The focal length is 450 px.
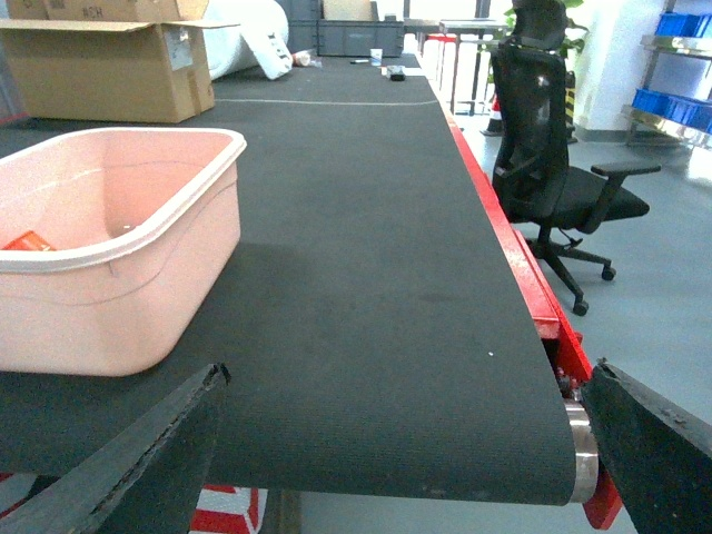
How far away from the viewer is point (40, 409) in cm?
37.8

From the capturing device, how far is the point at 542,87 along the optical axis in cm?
143.9

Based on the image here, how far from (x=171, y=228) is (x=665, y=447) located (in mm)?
373

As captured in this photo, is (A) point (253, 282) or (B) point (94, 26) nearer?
(A) point (253, 282)

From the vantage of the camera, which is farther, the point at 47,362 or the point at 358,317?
the point at 358,317

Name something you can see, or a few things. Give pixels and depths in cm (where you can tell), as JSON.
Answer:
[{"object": "black office chair", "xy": [556, 167]}, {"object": "box", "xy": [135, 279], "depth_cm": 34.0}, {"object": "capacitor", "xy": [25, 240], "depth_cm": 46.9}]

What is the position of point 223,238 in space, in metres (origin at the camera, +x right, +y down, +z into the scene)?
(-0.163, -0.045, 0.522)

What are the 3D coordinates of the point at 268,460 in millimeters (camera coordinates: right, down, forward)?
(-76, 148, 360)

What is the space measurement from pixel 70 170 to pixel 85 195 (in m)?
0.034

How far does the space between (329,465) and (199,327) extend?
202 millimetres

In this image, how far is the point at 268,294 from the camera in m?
0.515

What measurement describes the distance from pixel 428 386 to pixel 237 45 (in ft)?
6.129

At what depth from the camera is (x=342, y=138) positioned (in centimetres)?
110.6

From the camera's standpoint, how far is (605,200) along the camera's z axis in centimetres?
161.8

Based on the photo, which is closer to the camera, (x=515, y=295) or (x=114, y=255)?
(x=114, y=255)

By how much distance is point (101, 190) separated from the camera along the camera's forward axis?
586 mm

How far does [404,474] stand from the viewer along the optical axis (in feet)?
1.167

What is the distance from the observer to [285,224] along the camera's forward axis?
2.252 feet
